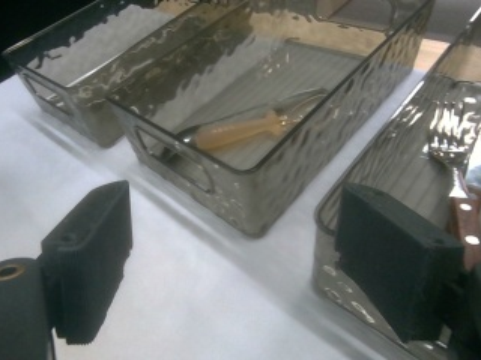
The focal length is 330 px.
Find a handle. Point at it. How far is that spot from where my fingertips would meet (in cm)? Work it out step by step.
Where the fingertips would meet: pixel (229, 199), depth ~ 11.2 cm
Handle: pixel (217, 135), depth ~ 29.6 cm
Forward = object depth - fingertip depth = 29.6 - 11.2 = 18.4 cm
Right of the fingertips ~ 0.3 cm
Down from the fingertips ~ -4.7 cm
Distance = sqrt(forward**2 + right**2 + down**2) = sqrt(18.4**2 + 0.3**2 + (-4.7)**2) = 19.0 cm
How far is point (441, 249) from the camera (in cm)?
6.5
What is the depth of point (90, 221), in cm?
7.4
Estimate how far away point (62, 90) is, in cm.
29.2
